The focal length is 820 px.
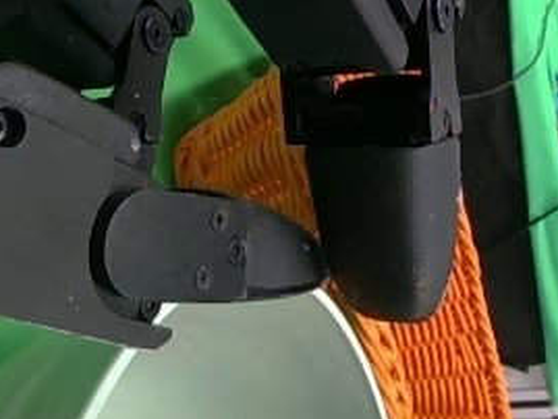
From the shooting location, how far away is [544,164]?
95.3 centimetres

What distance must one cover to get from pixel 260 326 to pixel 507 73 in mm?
720

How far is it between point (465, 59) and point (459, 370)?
0.512 m

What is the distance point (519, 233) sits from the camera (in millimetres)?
983

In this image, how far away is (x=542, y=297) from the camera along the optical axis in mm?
996

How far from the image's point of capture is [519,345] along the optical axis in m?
1.036

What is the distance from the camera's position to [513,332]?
3.388 feet

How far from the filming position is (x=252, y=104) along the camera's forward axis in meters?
0.344

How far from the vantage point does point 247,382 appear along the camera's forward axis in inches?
12.16

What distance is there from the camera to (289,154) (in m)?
0.326

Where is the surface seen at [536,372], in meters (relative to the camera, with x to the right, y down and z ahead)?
(0.332, 0.209, 1.048)

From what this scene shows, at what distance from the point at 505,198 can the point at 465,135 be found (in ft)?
0.297

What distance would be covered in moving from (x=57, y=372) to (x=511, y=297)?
0.911m

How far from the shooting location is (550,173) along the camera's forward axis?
3.136ft

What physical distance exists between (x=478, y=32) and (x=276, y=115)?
25.49 inches

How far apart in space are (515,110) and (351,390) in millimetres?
705

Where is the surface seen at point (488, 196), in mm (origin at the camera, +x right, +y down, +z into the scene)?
(255, -17, 978)

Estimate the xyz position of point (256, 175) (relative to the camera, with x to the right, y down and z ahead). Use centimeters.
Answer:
(-0.9, -1.5, 34.4)
